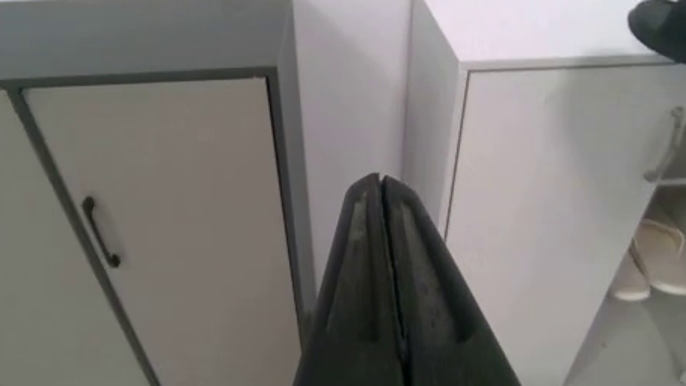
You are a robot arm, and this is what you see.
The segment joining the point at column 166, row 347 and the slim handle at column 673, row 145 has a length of 32 inches.
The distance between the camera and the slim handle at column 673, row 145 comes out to 24 inches.
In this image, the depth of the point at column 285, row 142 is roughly 23 inches.
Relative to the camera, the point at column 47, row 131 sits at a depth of 22 inches.
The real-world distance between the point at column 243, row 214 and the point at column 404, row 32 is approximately 16 inches.
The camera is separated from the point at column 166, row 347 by 33 inches.
